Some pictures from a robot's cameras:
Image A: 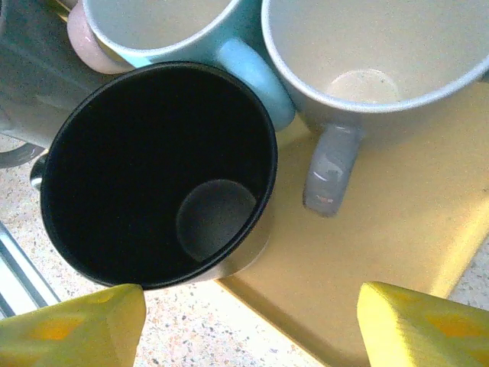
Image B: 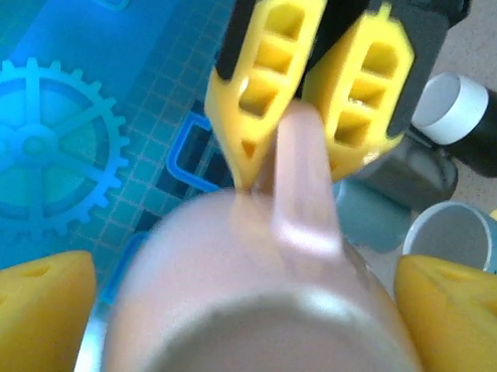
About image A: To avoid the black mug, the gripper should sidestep right.
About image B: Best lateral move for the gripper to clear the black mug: left.
